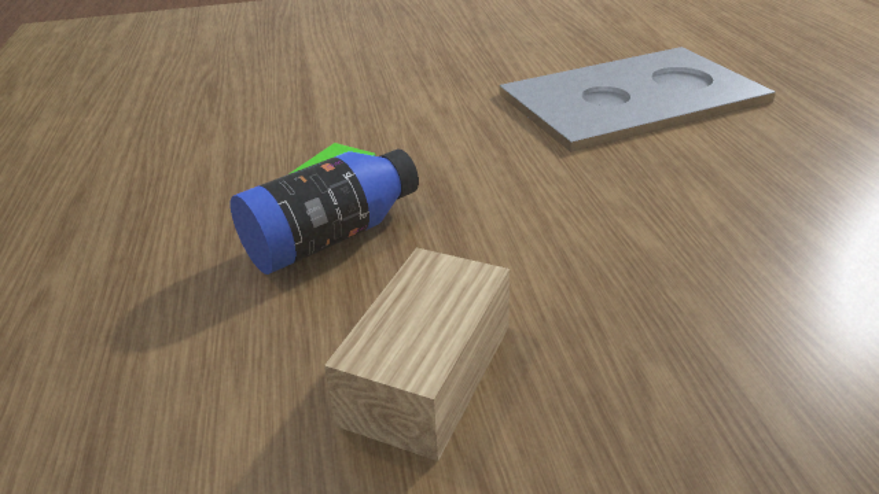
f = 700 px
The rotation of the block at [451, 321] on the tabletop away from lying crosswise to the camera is 66 deg.
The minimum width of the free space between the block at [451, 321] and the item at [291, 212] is 0.065 meters.
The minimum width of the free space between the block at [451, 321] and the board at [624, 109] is 0.197 meters.
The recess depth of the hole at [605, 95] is 0.005 meters.
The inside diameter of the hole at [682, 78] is 0.050 meters.
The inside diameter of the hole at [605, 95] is 0.039 meters.
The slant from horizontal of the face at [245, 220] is 90 deg.
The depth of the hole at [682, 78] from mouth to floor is 0.005 meters.
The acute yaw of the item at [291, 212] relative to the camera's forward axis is 53 deg.
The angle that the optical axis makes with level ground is 36 deg.
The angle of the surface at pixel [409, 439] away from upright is 0 deg.
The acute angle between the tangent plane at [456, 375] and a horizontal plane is 89 deg.
